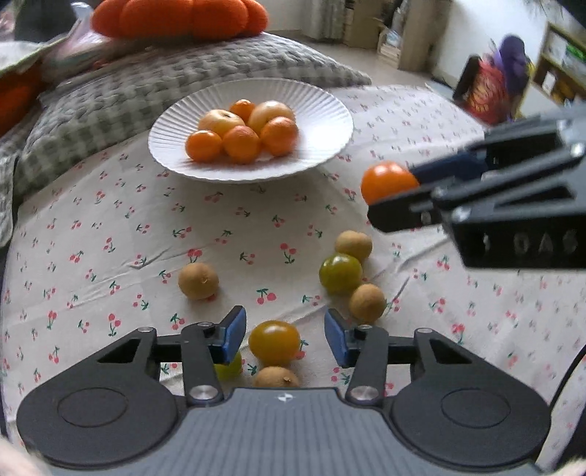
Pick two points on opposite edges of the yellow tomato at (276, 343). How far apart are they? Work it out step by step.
True size: about 3.2 cm
Endpoints: (248, 345), (301, 342)
Apparent size = sqrt((301 - 248)^2 + (345 - 342)^2) = 53 px
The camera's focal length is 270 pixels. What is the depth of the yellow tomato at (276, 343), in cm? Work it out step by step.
Depth = focal length * true size / apparent size = 270 * 3.2 / 53 = 16.3 cm
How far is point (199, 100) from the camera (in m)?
0.294
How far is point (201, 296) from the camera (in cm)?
18.5
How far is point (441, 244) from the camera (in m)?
0.228
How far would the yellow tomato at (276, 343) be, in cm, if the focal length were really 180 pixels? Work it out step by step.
Depth = focal length * true size / apparent size = 180 * 3.2 / 53 = 10.9 cm
